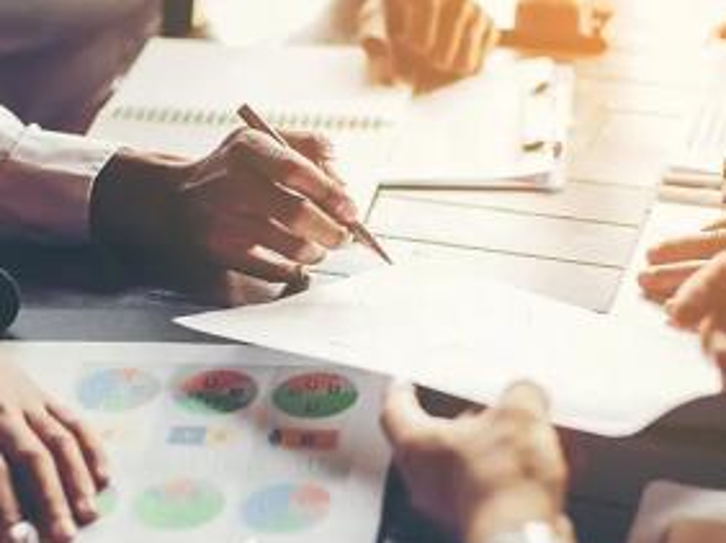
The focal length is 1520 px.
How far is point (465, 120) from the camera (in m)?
1.341
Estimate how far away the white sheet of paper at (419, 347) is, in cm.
100.9
